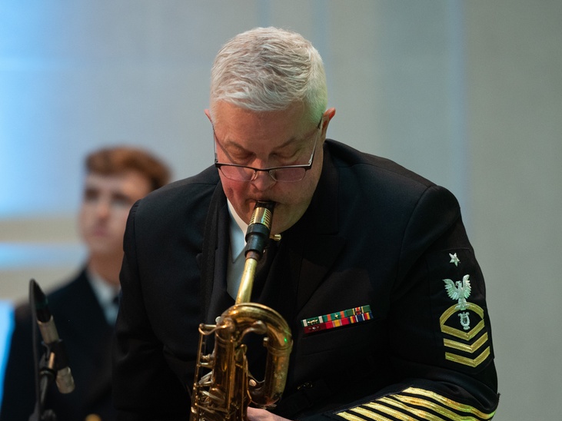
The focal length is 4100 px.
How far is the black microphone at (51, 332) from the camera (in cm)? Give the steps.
Edge pixels: (30, 280), (67, 393)
Physical span across the view ≈ 18.2 cm
Span in the image = sqrt((67 - 30)^2 + (393 - 280)^2) = 119 px
Depth = focal length * physical span / span in the image = 4100 * 18.2 / 119 = 627.1 cm
